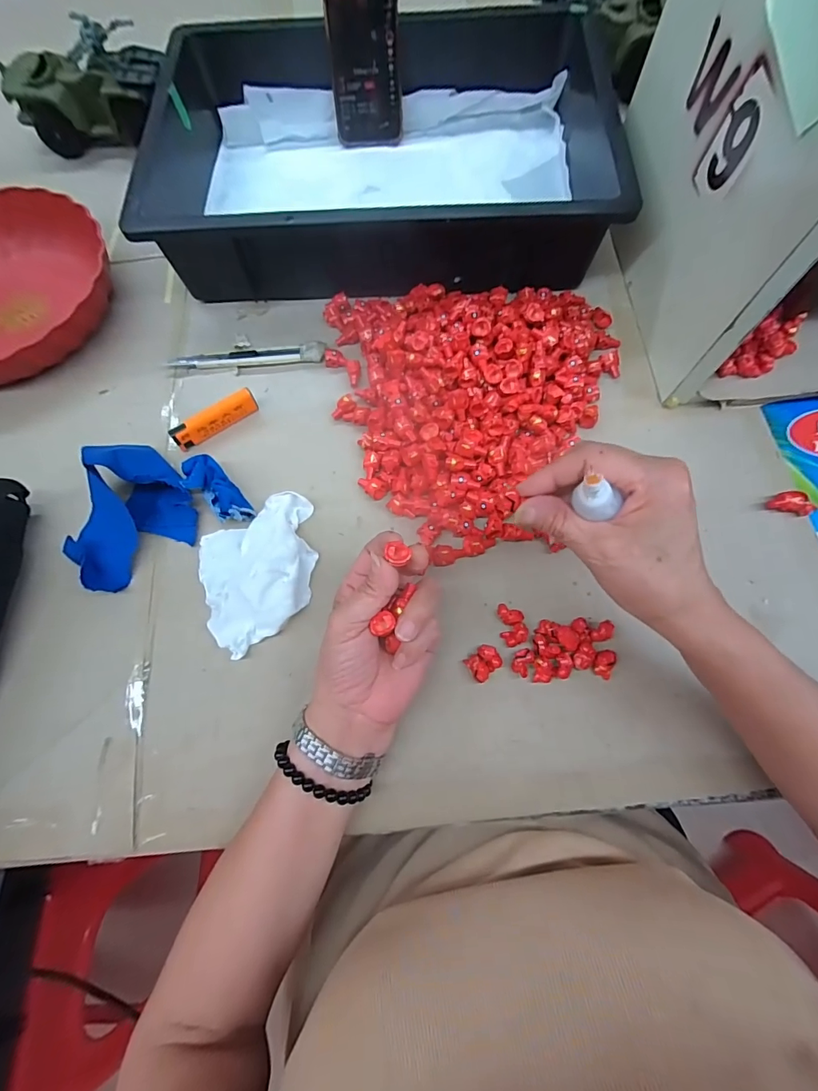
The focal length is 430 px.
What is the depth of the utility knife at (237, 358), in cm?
43.6
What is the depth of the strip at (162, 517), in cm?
35.9
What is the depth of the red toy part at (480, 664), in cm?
33.2
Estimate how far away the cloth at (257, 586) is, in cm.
34.9
